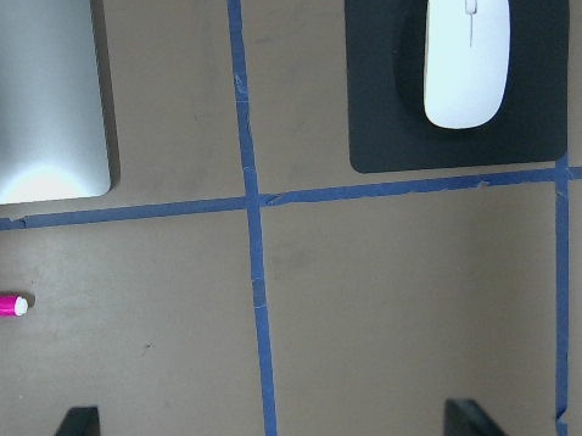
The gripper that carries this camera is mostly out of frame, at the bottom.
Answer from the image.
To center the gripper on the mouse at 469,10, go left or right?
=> right
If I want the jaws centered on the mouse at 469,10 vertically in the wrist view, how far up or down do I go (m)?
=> up by 0.171 m
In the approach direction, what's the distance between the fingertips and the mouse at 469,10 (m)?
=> 0.255 m
